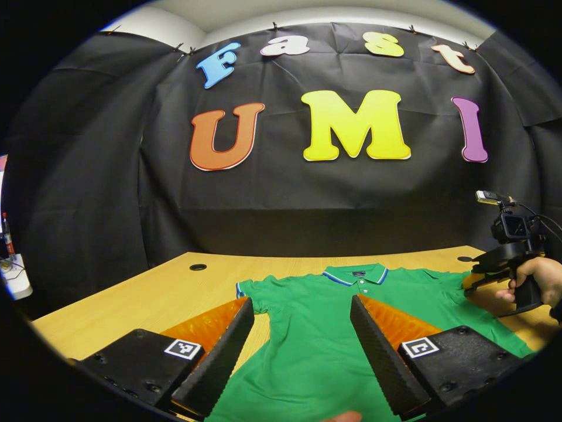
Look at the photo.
(1) Of the green shirt at x=315, y=340 and the spot at x=204, y=302, which sits deeper in the scene?
Options: the spot at x=204, y=302 | the green shirt at x=315, y=340
Solution: the spot at x=204, y=302
(2) the depth at the spot at x=335, y=146?
Options: 51 cm | 27 cm
Solution: 51 cm
(3) Can you tell how far the spot at x=342, y=150 is from the camera?
Options: 51 cm | 35 cm
Solution: 51 cm
